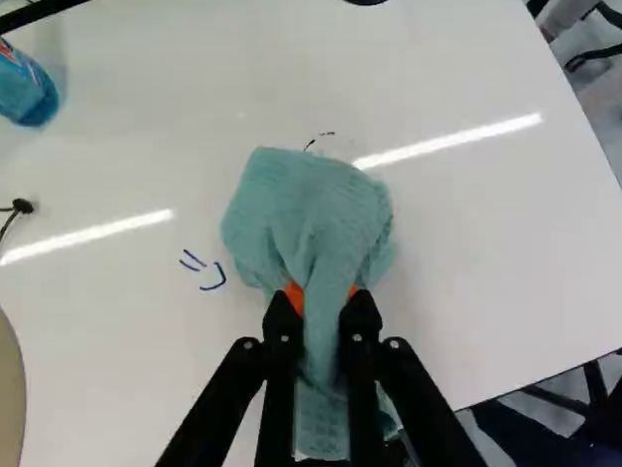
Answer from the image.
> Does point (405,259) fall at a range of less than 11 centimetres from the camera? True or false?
false
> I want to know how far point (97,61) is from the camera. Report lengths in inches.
11.9
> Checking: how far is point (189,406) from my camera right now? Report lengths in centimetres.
22.7
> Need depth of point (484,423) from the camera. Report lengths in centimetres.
78.1
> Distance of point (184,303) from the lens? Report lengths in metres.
0.245
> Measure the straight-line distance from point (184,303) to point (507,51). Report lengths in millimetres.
473
